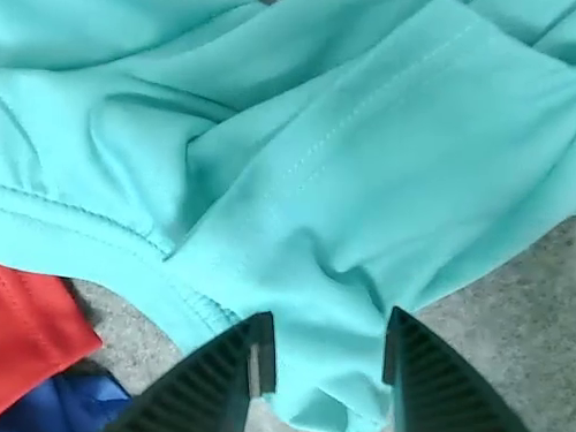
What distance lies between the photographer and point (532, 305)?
0.20 metres

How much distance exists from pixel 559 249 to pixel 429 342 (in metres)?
0.11

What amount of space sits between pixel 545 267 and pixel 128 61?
0.545ft

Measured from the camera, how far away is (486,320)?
207 mm

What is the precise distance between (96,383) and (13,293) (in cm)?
5.5

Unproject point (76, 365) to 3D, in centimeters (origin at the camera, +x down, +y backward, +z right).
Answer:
(6.1, -21.4, -8.6)

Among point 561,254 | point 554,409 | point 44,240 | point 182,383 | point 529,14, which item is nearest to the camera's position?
point 182,383

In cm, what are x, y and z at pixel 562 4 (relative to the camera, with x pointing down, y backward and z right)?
(-6.0, -14.7, 7.7)

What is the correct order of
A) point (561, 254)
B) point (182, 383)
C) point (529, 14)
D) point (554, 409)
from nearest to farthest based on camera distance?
point (182, 383) < point (529, 14) < point (561, 254) < point (554, 409)

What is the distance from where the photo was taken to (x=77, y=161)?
0.15m

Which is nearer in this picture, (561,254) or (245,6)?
(245,6)

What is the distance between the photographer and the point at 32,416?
19.1 centimetres

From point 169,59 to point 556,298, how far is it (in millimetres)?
169

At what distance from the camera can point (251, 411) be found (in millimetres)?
222

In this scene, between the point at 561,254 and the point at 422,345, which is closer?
the point at 422,345

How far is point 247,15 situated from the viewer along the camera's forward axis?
0.516 ft

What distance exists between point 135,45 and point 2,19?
0.135ft

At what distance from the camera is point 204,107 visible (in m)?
0.16

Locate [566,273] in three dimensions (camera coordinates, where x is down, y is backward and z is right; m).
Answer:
(0.022, -0.200, 0.109)

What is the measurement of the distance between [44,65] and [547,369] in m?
0.22

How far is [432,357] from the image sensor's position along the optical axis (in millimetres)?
108

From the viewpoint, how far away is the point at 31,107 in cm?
15.9

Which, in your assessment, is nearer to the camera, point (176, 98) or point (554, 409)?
point (176, 98)
